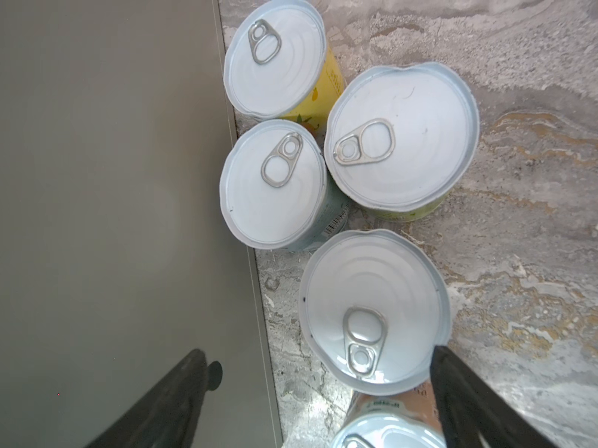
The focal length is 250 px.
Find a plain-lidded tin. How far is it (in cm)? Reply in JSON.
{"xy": [404, 120], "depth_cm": 12.9}
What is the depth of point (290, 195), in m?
0.148
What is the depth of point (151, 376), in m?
0.130
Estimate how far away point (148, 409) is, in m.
0.066
